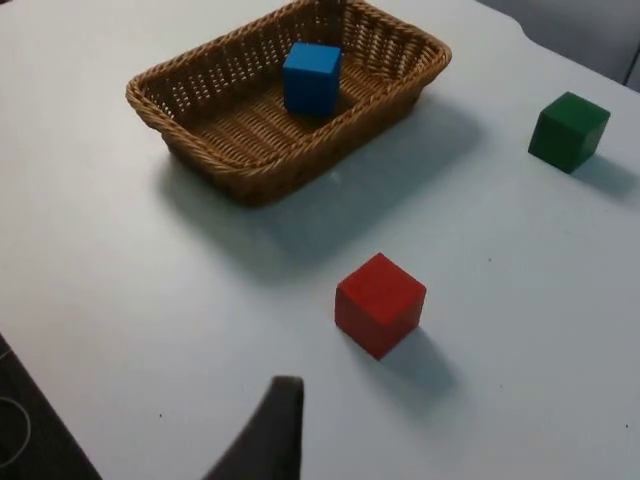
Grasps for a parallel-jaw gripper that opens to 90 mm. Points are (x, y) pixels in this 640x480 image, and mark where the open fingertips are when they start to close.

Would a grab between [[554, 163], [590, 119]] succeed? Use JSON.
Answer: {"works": true}

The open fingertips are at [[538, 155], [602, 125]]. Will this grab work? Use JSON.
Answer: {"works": true}

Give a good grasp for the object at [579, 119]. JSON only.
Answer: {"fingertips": [[524, 122], [599, 162]]}

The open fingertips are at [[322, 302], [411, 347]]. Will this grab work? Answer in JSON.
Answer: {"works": true}

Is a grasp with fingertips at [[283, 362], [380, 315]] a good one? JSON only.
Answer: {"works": false, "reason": "finger_hits_object"}

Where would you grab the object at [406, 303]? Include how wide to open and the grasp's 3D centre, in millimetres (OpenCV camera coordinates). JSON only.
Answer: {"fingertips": [[333, 283], [408, 358]], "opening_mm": 88, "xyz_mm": [38, 48, 471]}

